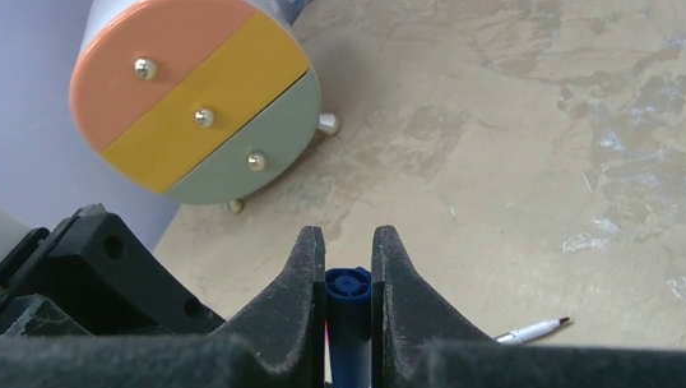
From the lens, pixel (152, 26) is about 49.1 centimeters away.
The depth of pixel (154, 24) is 49.1 centimeters.
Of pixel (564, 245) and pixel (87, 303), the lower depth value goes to pixel (87, 303).
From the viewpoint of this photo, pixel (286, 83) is 55.9 centimeters away.
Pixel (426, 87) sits 58.6 centimeters from the camera.
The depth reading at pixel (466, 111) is 53.2 centimeters.
